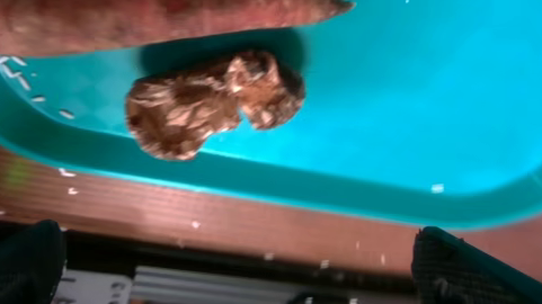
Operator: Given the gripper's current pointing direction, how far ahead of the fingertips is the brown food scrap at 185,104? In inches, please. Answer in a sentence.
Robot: Ignoring sideways offset, the brown food scrap at 185,104 is ahead of the fingertips along the gripper's pointing direction by 2.0 in.
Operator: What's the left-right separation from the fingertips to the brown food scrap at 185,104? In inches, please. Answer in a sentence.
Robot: With respect to the gripper tips, the lateral displacement of the brown food scrap at 185,104 is 0.8 in to the left.
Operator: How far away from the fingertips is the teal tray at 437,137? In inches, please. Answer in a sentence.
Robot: The teal tray at 437,137 is located 5.2 in from the end effector's fingertips.
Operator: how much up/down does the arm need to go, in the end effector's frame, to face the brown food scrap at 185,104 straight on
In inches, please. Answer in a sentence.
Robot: In the gripper frame, the vertical correction needed to align with the brown food scrap at 185,104 is 0.6 in up.
